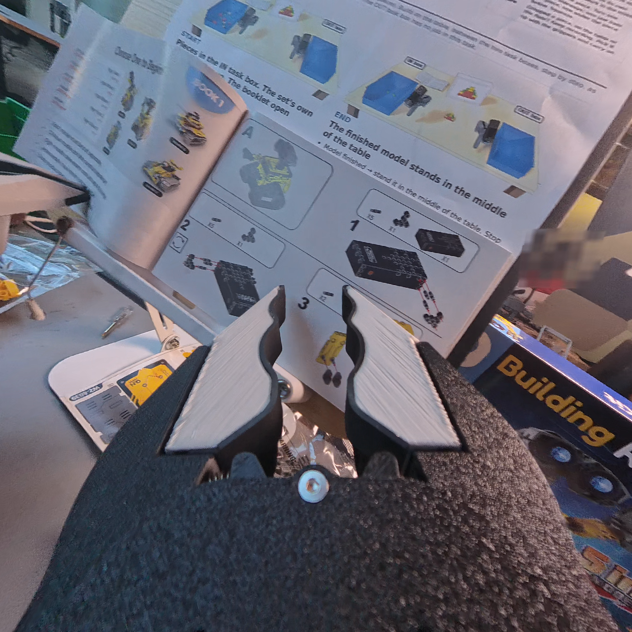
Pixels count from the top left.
Query: From the camera, how far is point <351, 365>? Roughly is fine.
Result: 6 inches
Query: What's the z-distance of point <61, 345> from the camera? Roughly is fine.
Result: 11 inches
Query: Give me the range from the camera to point <39, 543>. Roughly is fine.
Result: 7 inches
Query: If you measured from the camera, would point <204, 340> or point <611, 555> be closer?
Result: Point <204, 340>
Query: Depth reading at point <539, 405>? Roughly is fine.
Result: 9 inches
Query: Is point <234, 402> at less than 1 inch from the camera? Return a boolean.
Result: False
